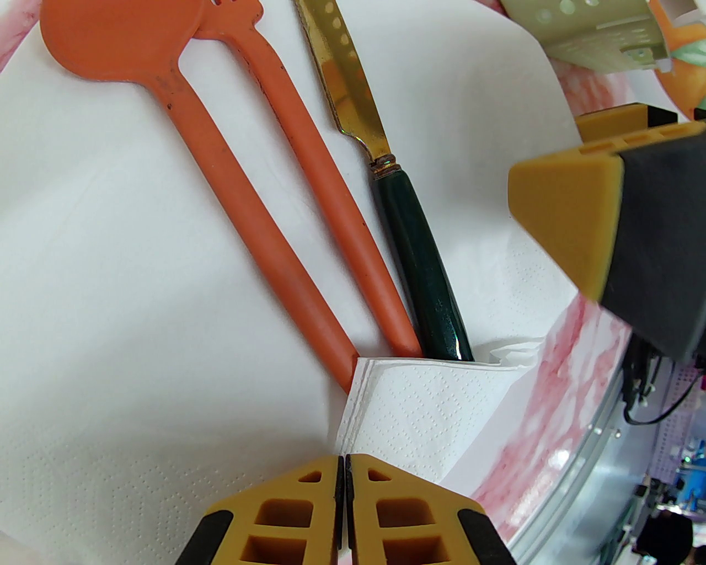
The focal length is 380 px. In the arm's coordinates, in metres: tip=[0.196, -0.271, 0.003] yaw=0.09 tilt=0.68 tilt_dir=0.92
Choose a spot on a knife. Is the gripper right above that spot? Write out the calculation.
Knife: pixel (442, 336)
Spot straight below the gripper: (324, 456)
Offset right in the image ≈ 0.032 m
Offset up in the image ≈ 0.032 m
Image right, in the arm's axes = (cos(yaw), sin(yaw)) = (cos(0.09), sin(0.09)) = (0.996, 0.090)
Image up, in the arm's axes = (-sin(yaw), cos(yaw)) = (-0.090, 0.996)
Move = offset right · image right + offset up · image up = 0.032 · (0.996, 0.090) + 0.032 · (-0.090, 0.996) = (0.029, 0.035) m
Target = tip + move = (0.196, -0.271) + (0.029, 0.035) = (0.225, -0.236) m
Length of the move = √(0.029² + 0.035²) = 0.045 m
Lined up (within 0.02 m)? 0.045 ≥ 0.02, so no
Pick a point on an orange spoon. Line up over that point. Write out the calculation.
Orange spoon: pixel (101, 40)
Spot straight below the gripper: (324, 456)
Offset right in the image ≈ -0.060 m
Offset up in the image ≈ 0.098 m
Image right, in the arm's axes = (cos(yaw), sin(yaw)) = (cos(0.09), sin(0.09)) = (0.996, 0.090)
Image up, in the arm's axes = (-sin(yaw), cos(yaw)) = (-0.090, 0.996)
Move = offset right · image right + offset up · image up = -0.060 · (0.996, 0.090) + 0.098 · (-0.090, 0.996) = (-0.069, 0.092) m
Target = tip + move = (0.196, -0.271) + (-0.069, 0.092) = (0.127, -0.179) m
Length of the move = √((-0.069)² + 0.092²) = 0.115 m
Lined up already (within 0.02 m)? 0.115 ≥ 0.02, so no
